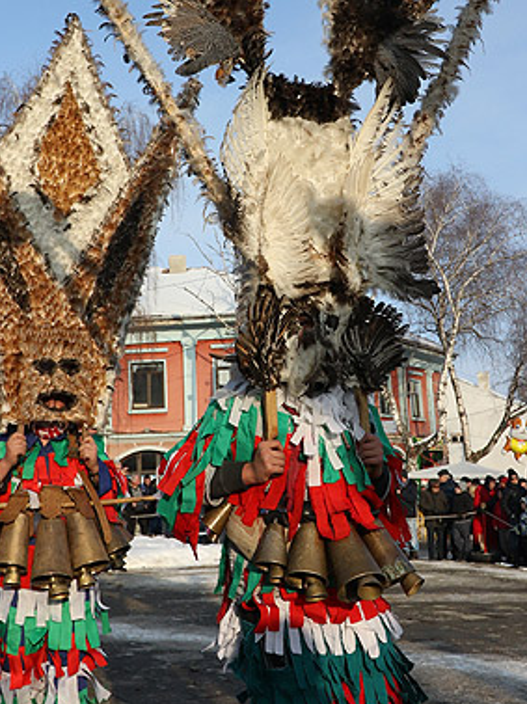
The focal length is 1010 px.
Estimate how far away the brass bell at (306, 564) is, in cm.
308.8
